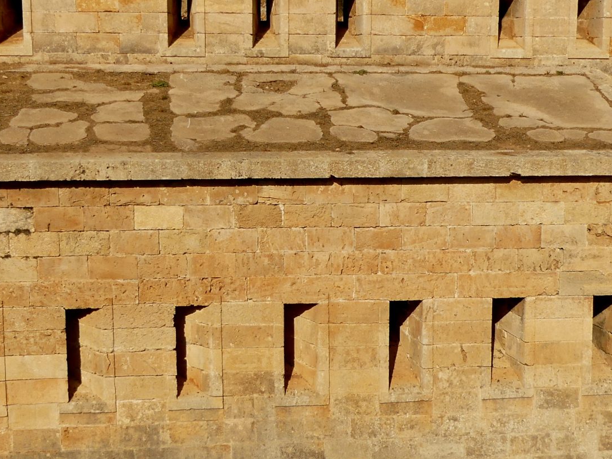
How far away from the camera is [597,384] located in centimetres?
795

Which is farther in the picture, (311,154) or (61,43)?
(61,43)

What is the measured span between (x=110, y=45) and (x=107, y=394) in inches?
155

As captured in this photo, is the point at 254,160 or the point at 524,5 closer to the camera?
the point at 254,160

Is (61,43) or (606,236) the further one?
(61,43)

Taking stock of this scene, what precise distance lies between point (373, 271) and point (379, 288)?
176 millimetres

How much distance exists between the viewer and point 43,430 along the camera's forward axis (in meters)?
7.63

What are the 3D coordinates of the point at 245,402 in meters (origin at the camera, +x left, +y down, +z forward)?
(0.54, 1.57, 7.71)

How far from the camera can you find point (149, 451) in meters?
7.71

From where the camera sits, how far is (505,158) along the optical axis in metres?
7.31

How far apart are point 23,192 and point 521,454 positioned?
5083mm

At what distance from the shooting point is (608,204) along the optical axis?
25.0ft

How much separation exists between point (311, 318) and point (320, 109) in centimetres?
210

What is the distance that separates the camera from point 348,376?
772cm

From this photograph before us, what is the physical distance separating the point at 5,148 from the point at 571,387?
555 cm

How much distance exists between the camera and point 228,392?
7688mm

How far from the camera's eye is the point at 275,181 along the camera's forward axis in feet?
23.9

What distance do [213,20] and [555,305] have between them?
190 inches

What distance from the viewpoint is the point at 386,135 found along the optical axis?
780 centimetres

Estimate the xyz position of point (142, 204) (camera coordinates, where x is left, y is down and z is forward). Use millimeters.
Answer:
(1376, -214, 7265)

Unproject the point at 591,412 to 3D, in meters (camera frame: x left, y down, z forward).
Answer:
(-2.74, 1.75, 7.97)
